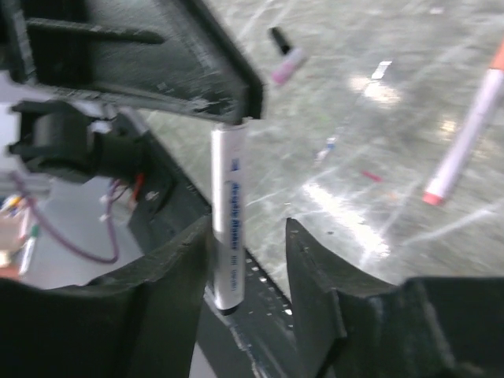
* **estimated depth of the orange-ended pen at (x=485, y=100):** 19 cm.
* **distance from camera to the white pen at (x=228, y=138):** 11 cm.
